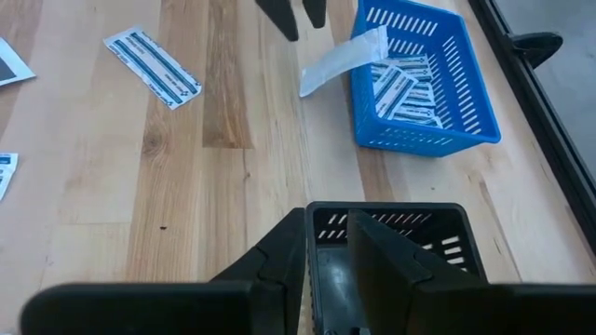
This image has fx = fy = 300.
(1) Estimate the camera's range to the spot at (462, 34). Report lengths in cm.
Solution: 29.3 cm
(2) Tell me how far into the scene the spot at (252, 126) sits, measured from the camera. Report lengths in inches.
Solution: 10.1 in
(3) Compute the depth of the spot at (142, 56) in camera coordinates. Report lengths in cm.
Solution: 26.1 cm
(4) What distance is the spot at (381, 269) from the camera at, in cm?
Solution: 7.4 cm
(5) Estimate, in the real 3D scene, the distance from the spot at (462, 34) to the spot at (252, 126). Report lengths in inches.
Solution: 8.8 in
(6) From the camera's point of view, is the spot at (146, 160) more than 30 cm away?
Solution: No
